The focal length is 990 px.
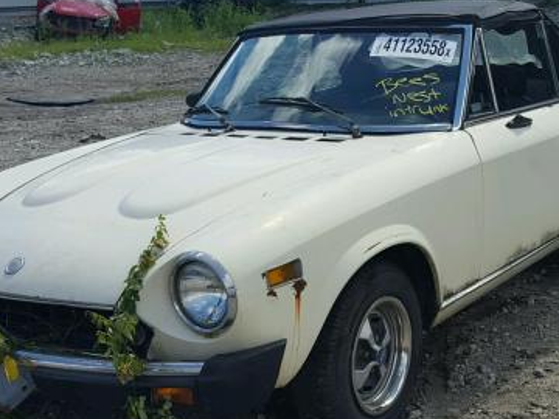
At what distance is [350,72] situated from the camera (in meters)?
4.61

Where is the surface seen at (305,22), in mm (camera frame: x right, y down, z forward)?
(129, -927, 4952)

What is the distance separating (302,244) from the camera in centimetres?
331

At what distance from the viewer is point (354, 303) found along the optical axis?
3.53 metres

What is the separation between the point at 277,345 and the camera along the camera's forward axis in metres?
3.20

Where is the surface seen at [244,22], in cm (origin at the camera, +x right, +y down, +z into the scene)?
(-86, -463, 2479)

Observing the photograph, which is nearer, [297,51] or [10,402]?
[10,402]

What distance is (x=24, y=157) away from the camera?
9482mm

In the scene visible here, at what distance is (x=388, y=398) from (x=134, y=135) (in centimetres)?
202

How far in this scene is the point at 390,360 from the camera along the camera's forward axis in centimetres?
387

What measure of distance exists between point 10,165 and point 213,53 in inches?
452

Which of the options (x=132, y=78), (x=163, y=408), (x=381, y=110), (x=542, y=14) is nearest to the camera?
(x=163, y=408)

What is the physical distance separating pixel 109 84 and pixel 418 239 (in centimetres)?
1221

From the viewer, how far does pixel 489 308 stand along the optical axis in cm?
527

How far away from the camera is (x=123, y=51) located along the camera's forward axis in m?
19.6

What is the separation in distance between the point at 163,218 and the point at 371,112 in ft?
4.46

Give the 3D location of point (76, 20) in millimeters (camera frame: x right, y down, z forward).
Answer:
(-4458, -4144, 22133)

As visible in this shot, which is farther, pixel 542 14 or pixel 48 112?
pixel 48 112

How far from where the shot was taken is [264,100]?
4708 mm

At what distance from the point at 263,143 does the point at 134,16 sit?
2013 cm

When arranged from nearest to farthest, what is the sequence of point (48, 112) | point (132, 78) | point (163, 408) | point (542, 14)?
point (163, 408), point (542, 14), point (48, 112), point (132, 78)

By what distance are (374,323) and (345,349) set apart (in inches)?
12.4

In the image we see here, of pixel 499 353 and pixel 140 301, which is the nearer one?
pixel 140 301
